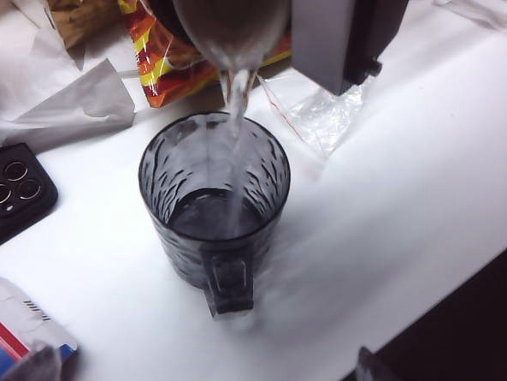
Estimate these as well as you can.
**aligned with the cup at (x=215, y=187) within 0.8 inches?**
No.

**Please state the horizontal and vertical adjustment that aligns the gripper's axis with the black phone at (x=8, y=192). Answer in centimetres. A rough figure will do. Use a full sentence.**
The sideways and vertical offset from the gripper's axis to the black phone at (x=8, y=192) is 16 centimetres to the left and 5 centimetres down.

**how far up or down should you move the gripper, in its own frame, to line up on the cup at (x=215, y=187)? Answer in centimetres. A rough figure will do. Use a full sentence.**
For the arm to point straight at the cup at (x=215, y=187), its up/down shift in the end effector's frame is 4 centimetres down.

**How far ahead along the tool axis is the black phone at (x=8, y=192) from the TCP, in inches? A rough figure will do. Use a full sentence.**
The approach depth from the fingertips to the black phone at (x=8, y=192) is about 7 inches.

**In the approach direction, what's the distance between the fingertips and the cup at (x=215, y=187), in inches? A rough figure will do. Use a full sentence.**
Ignoring sideways offset, the cup at (x=215, y=187) is ahead of the fingertips along the gripper's axis by 7 inches.

